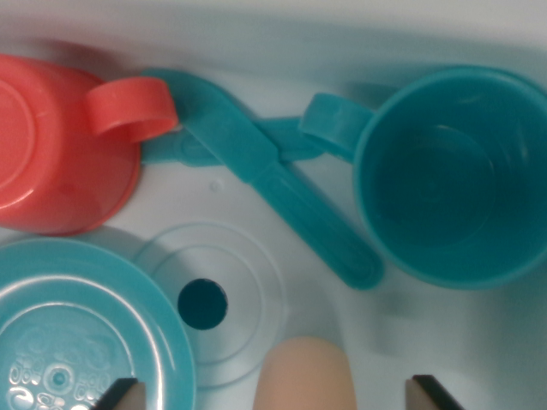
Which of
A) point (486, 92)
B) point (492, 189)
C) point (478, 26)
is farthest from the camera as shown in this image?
point (492, 189)

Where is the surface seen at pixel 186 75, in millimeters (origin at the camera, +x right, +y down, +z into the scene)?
(-29, -43, 178)

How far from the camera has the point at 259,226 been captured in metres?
0.183

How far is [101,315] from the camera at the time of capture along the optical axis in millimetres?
180

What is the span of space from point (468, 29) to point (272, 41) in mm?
50

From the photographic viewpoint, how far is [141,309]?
6.97 inches

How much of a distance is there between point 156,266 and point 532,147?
0.415ft

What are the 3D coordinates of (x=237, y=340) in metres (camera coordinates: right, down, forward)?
(-0.013, 0.048, 0.185)

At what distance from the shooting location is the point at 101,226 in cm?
18.5

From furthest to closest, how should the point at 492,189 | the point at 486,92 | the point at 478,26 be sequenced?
the point at 492,189, the point at 486,92, the point at 478,26

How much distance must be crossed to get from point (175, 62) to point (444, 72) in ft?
0.278

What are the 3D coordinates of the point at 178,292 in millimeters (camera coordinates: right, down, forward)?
(-34, 31, 187)

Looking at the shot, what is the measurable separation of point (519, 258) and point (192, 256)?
0.344 ft

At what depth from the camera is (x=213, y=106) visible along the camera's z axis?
17.8cm

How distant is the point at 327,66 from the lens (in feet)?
0.507

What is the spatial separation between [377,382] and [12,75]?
0.489 ft

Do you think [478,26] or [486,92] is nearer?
[478,26]

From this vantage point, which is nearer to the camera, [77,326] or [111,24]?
[111,24]

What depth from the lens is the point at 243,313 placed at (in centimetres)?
18.5

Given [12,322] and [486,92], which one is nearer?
[486,92]

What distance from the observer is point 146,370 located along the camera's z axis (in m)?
0.180

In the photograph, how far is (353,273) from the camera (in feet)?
0.582

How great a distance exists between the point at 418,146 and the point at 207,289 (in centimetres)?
8.8
